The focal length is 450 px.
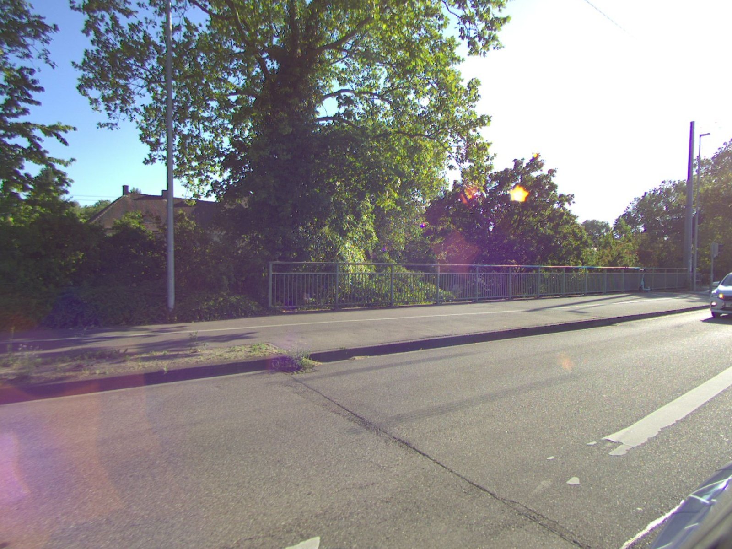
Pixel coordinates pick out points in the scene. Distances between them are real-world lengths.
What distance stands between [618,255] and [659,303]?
10014 millimetres

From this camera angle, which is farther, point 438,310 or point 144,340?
point 438,310

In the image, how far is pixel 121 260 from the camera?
1110 centimetres

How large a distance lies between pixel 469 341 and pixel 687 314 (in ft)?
30.9

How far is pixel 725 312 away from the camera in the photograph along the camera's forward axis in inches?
613

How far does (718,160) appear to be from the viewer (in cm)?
4198

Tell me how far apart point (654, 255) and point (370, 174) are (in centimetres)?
2374

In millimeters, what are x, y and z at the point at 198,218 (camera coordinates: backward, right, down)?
(-14332, -5397, -1732)

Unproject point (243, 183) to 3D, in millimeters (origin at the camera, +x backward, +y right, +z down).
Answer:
(-12496, -3449, -2455)

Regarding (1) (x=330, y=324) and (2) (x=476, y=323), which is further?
(2) (x=476, y=323)

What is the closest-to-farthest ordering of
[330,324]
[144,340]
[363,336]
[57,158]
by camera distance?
[144,340] → [363,336] → [330,324] → [57,158]

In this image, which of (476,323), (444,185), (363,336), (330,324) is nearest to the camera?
(363,336)

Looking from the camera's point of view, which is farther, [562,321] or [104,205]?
[104,205]

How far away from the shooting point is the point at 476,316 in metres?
11.8

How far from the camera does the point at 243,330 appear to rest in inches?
351

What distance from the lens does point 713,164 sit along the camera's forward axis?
42169 mm

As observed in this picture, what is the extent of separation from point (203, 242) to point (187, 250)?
0.56 meters

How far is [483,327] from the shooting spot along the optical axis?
10.3m

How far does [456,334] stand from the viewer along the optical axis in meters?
9.43

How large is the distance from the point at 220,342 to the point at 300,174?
6484 millimetres

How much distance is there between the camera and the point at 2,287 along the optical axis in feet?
29.2

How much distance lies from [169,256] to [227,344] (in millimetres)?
5896

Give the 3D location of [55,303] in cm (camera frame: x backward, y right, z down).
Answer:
(-887, -632, 57)
